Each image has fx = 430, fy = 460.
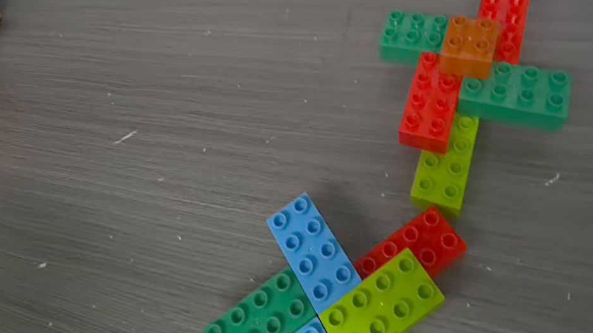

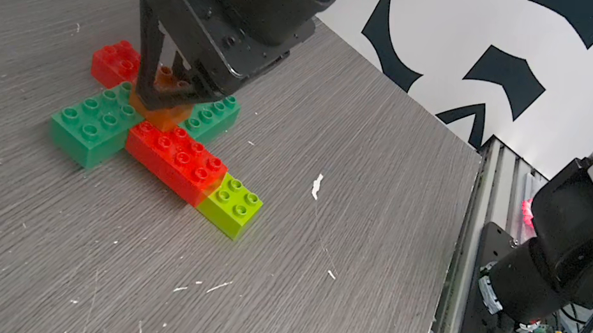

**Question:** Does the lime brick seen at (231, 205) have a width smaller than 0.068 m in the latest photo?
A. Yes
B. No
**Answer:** A

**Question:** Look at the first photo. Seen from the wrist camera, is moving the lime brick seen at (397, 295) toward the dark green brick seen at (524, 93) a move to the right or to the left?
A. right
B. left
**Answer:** A

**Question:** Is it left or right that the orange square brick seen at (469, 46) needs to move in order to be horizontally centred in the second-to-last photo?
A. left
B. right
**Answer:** A

